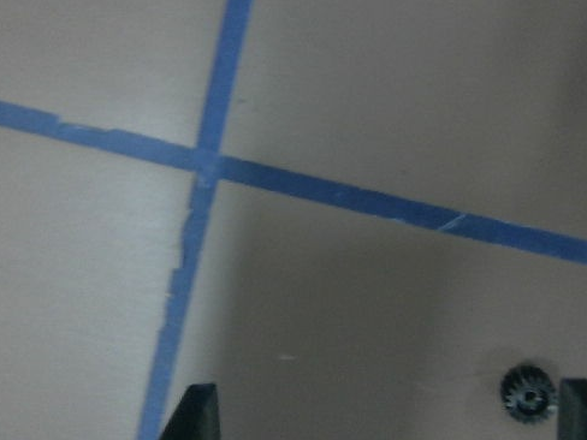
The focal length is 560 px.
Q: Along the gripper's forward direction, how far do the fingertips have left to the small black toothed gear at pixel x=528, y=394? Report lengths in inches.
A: approx. 2.9 inches
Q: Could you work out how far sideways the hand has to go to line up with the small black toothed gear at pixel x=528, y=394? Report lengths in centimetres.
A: 6.7 centimetres to the right
